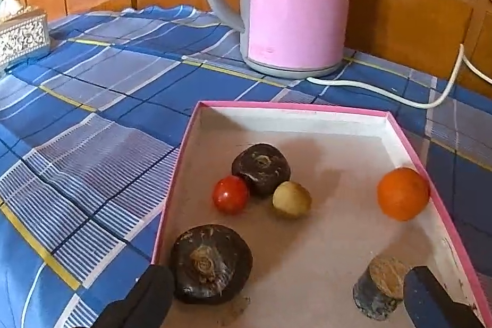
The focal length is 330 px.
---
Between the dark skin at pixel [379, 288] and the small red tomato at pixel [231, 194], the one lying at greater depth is the small red tomato.
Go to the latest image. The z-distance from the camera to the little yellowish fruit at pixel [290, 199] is 21.9 centimetres.
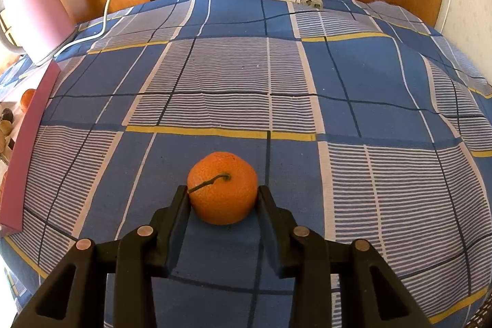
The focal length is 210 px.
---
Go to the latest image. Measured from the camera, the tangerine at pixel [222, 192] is 10.3 centimetres away.
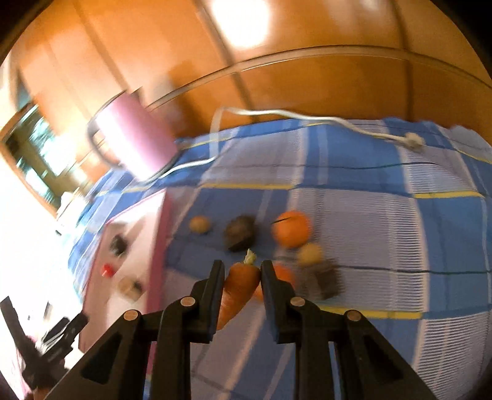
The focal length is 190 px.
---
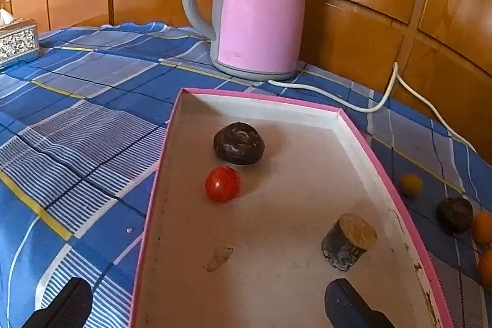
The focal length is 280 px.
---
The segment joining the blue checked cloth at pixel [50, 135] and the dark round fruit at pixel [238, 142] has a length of 20.0 centimetres.
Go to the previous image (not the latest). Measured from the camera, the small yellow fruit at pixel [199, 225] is 25.4 centimetres away.
